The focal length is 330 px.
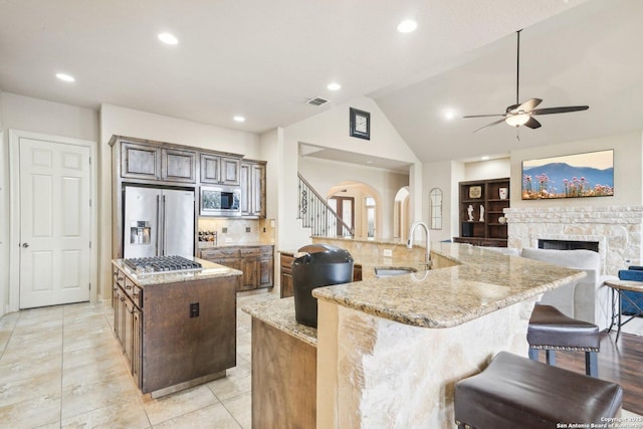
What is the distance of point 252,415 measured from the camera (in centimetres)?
168

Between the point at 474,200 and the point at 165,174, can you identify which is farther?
the point at 474,200

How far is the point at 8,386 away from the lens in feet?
8.37

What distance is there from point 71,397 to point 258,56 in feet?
10.7

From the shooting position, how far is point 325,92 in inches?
170

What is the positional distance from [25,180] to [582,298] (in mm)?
7081

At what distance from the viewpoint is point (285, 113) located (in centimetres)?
507

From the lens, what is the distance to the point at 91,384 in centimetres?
259

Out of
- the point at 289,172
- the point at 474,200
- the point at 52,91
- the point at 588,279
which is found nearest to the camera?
the point at 588,279

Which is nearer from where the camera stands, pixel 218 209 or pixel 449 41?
pixel 449 41

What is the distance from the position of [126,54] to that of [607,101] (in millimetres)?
6946

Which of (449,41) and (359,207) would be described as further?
(359,207)

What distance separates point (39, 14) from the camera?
8.66 feet

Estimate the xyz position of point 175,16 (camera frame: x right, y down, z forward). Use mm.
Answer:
(-1174, -1589, 2666)

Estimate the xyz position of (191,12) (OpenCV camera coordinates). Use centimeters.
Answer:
(-103, -159, 262)

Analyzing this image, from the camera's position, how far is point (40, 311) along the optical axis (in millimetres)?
4484

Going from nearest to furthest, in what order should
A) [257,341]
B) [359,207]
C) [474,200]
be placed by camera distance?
[257,341], [474,200], [359,207]

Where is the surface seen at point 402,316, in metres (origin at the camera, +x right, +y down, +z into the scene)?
(0.21, 0.26, 0.85)

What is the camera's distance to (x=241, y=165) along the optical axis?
577 cm

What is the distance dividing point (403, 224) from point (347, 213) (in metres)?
2.05

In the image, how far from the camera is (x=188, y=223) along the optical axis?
197 inches

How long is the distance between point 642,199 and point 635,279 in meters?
2.65

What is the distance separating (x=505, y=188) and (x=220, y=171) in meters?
6.69
